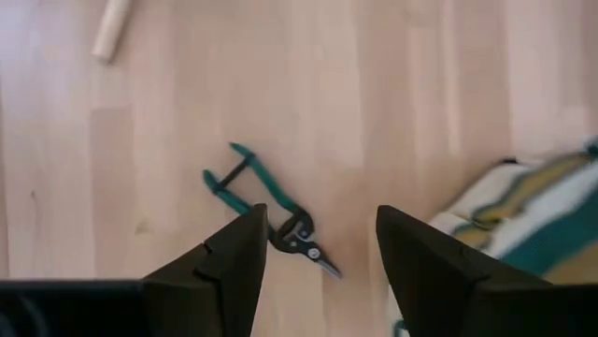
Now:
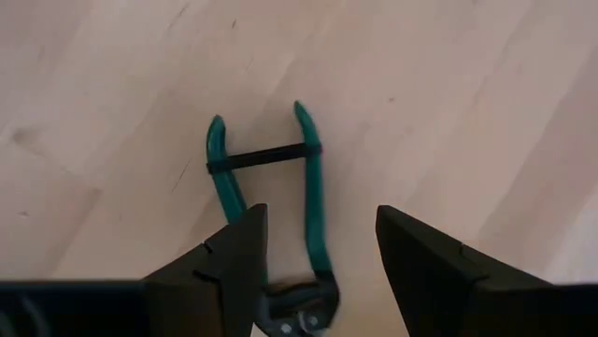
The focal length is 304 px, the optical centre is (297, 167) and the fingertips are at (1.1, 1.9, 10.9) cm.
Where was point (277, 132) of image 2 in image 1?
[231, 160]
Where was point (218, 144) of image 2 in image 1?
[211, 181]
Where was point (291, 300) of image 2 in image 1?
[287, 228]
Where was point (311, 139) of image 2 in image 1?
[247, 153]
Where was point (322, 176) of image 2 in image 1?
[264, 167]
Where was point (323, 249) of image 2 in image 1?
[290, 202]
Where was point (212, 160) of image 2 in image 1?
[213, 189]
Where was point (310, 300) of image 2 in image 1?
[296, 224]
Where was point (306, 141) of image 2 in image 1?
[245, 156]
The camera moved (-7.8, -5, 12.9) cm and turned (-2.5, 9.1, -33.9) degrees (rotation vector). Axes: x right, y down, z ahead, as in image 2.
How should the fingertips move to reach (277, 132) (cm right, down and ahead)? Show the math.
Same point in image 1: (231, 160)
Lens distortion: small
Without the rotation = (231, 160) rotated by (2.5, -9.1, 33.9) degrees = (201, 95)
Parallax in x = 201 − 277 = -76 px
Pixels from centre = 201 − 297 = -96 px
Depth = (focal length × move right − pixels from centre × move ahead) / parallax = (304 × (-7.8) − (-96) × 12.9) / (-76) = (-2371.2 − (-1238.4)) / (-76) = -1132.8 / (-76) = 14.9 cm
Right of the camera = (x − centre x) × depth / focal length = (277 − 297) × 14.9 / 304 = -1.0 cm
Down from the camera = (y − centre y) × depth / focal length = (132 − 167) × 14.9 / 304 = -1.7 cm
Offset = (right, down, depth) − fingertips = (-1.0, -1.7, 14.9) − (1.1, 1.9, 10.9) = (-2.1, -3.6, 4.0) cm
Between the fingers? no
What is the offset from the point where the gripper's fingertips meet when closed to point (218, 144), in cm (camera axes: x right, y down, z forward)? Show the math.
Same point in image 1: (211, 181)
Lens distortion: small
Without the rotation = (211, 181) rotated by (2.5, -9.1, 33.9) degrees = (170, 101)
Parallax in x = 170 − 218 = -48 px
Pixels from centre = 170 − 297 = -127 px
Depth = (focal length × move right − pixels from centre × move ahead) / parallax = (304 × (-7.8) − (-127) × 12.9) / (-48) = (-2371.2 − (-1638.3)) / (-48) = -732.9 / (-48) = 15.3 cm
Right of the camera = (x − centre x) × depth / focal length = (218 − 297) × 15.3 / 304 = -4.0 cm
Down from the camera = (y − centre y) × depth / focal length = (144 − 167) × 15.3 / 304 = -1.2 cm
Offset = (right, down, depth) − fingertips = (-4.0, -1.2, 15.3) − (1.1, 1.9, 10.9) = (-5.1, -3.1, 4.4) cm
Between the fingers? no
